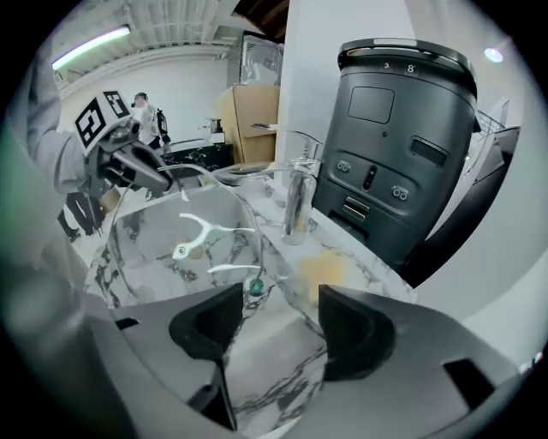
> I'm trying to figure out if the spot at (324, 249) or the green plug at (256, 288) is closer to the camera. Which?
Between the spot at (324, 249) and the green plug at (256, 288), the one closer to the camera is the spot at (324, 249).
> distance from camera to the lid at (170, 249)? In cm, please.
The distance between the lens and the lid at (170, 249) is 31.9 centimetres.
> What is the true 3D distance from the spot at (287, 178) to the spot at (187, 159)? In cm, please.
The direct distance between the spot at (287, 178) and the spot at (187, 159) works out to 58.4 centimetres.
> Work out how far the spot at (280, 207) is from the camera's viewpoint. In cm, please.
From where the picture was taken, the spot at (280, 207) is about 32.9 centimetres away.
